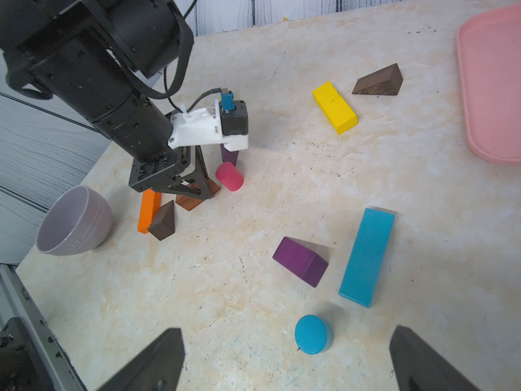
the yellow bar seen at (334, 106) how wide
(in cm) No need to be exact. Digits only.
3
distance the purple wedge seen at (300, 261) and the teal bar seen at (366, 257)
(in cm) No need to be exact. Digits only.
7
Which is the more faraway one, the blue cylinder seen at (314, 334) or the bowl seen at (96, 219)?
bowl
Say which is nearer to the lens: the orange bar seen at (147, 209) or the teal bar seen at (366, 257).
teal bar
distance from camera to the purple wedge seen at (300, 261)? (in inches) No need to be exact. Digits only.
9
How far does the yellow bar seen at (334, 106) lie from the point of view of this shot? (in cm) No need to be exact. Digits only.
31
